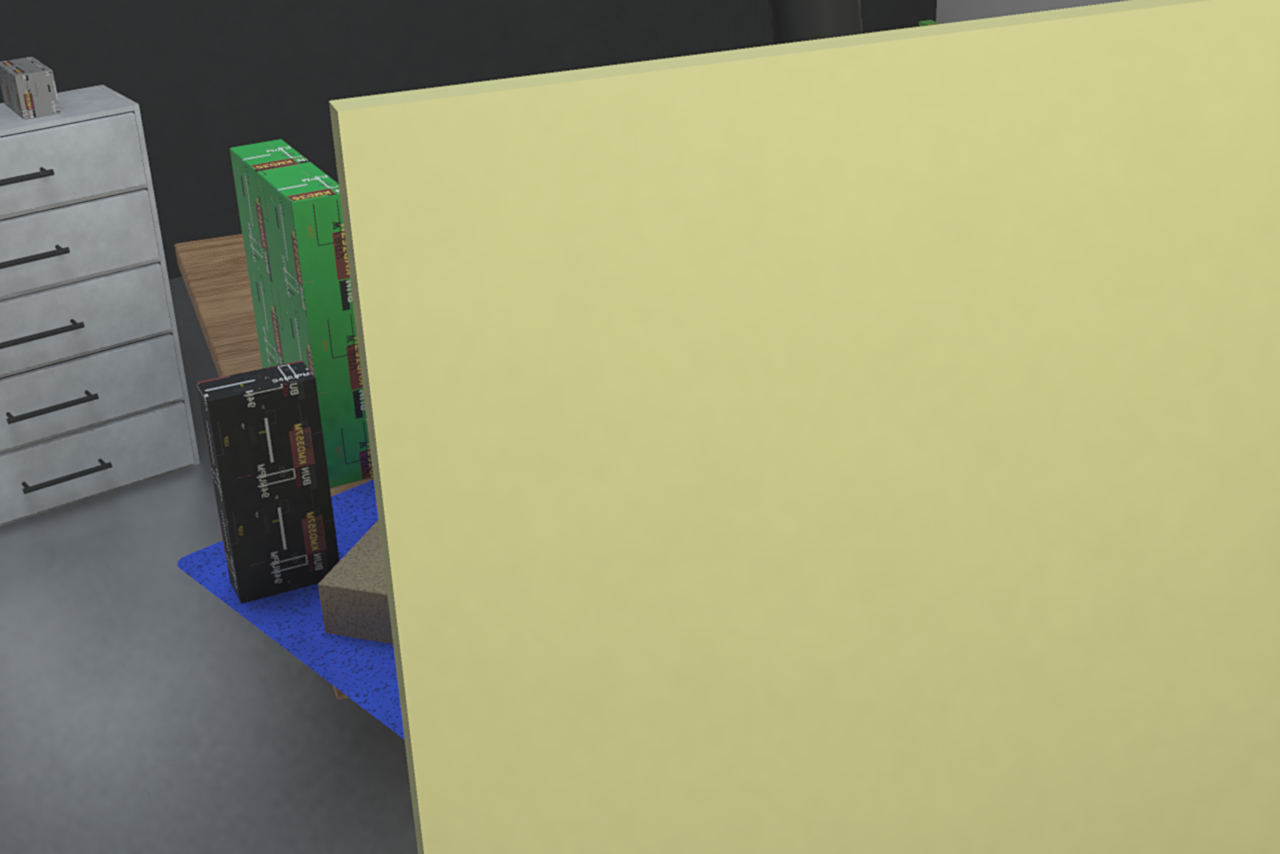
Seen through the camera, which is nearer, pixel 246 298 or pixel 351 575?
pixel 351 575

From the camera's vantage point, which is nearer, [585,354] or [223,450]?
[585,354]

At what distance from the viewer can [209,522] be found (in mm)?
2952

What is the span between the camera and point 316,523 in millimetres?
1380

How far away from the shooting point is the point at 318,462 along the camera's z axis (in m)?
1.36

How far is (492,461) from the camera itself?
83.0cm

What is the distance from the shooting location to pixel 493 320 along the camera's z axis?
799 millimetres

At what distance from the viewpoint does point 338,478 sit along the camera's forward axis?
155.9 centimetres

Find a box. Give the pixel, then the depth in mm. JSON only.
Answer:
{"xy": [304, 290], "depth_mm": 1470}

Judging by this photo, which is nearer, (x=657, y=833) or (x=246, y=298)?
(x=657, y=833)

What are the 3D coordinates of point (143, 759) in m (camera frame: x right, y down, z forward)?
(-0.706, 0.473, 2.339)

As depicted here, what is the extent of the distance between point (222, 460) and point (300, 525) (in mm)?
93

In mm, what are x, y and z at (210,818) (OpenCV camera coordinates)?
(-579, 528, 2218)

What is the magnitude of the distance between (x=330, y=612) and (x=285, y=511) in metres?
0.10

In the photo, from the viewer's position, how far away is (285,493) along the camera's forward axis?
135.7 centimetres

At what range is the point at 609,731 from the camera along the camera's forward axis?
92.8 centimetres

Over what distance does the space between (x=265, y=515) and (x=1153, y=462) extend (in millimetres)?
719

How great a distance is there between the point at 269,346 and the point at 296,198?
0.24 meters
